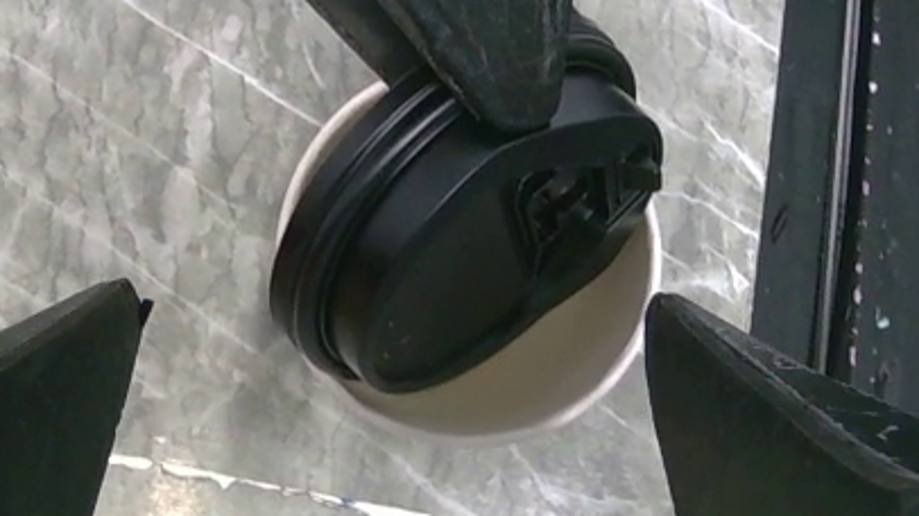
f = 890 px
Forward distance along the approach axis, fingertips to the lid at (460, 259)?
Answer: 1.4 centimeters
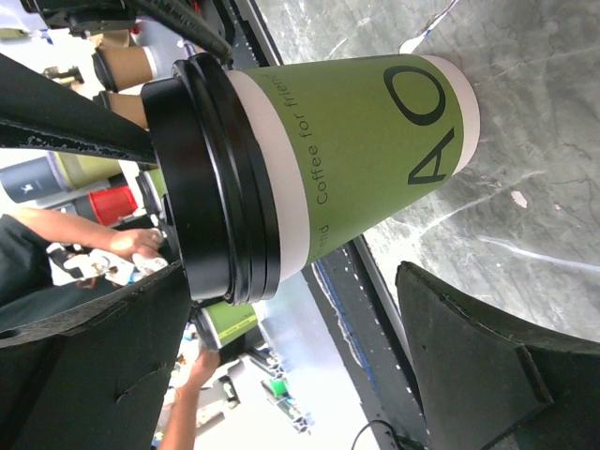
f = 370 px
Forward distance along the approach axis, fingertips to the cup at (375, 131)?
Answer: 2.3 centimeters
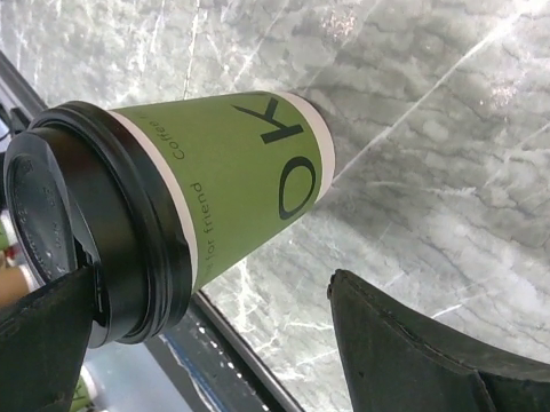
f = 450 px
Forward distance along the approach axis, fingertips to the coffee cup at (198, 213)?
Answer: 1.2 centimeters
